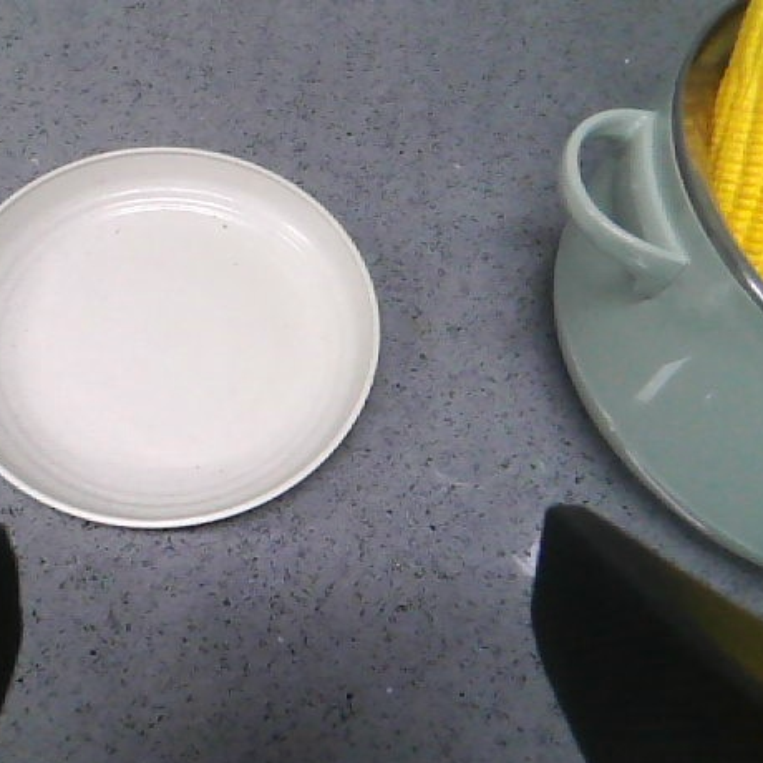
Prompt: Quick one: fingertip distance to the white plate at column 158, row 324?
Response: 28.2 centimetres

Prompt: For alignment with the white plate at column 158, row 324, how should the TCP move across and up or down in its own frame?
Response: 5.1 centimetres left, 5.5 centimetres down

